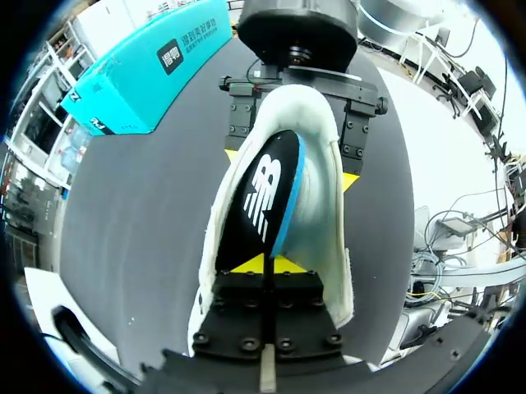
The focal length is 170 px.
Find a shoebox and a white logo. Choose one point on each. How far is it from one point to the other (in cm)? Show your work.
Shoebox: pixel (159, 61), depth: about 17.8 cm
White logo: pixel (269, 168), depth: about 11.3 cm
Offset in the image plane: about 26.5 cm
Depth offset = 17.8 - 11.3 = 6.5 cm
Total distance = sqrt(offset in the image plane^2 + depth offset^2) = sqrt(26.5^2 + 6.5^2) = 27.3 cm
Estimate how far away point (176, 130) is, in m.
0.23
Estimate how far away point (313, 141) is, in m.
0.11
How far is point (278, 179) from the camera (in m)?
0.11
